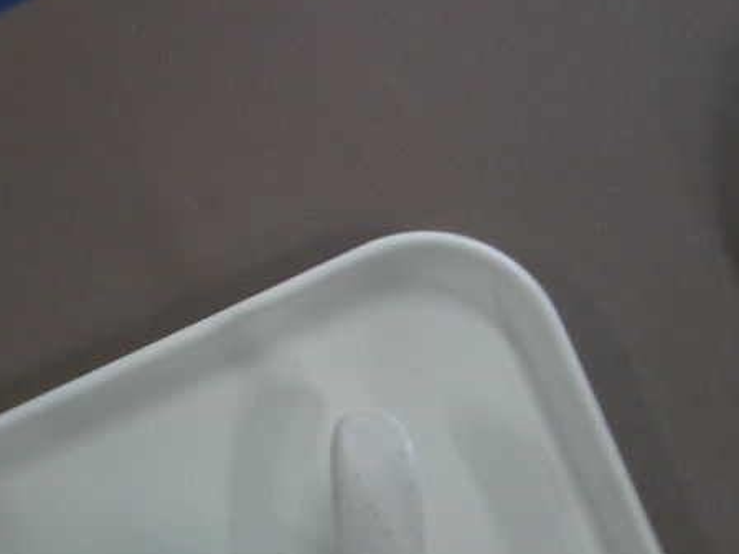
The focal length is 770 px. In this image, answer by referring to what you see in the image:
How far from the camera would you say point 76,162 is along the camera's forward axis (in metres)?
0.18

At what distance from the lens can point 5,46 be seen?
0.581 feet

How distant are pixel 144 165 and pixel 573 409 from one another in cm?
11.8

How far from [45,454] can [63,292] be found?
0.123 feet

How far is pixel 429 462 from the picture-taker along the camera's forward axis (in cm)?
18.2

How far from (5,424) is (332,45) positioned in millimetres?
118

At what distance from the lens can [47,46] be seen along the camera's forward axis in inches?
7.01

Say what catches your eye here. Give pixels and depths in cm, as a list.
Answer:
- white tray (132,538): 17.4 cm
- spoon (376,525): 14.4 cm

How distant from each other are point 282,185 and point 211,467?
2.70 inches

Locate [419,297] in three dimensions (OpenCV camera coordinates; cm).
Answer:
(1.2, 0.5, 18.3)

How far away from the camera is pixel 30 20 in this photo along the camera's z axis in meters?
0.18

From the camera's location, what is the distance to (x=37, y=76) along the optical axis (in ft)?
0.58

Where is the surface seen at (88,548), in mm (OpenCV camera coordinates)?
(-65, 63, 173)

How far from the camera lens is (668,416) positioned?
0.624ft

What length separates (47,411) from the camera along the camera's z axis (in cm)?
17.4
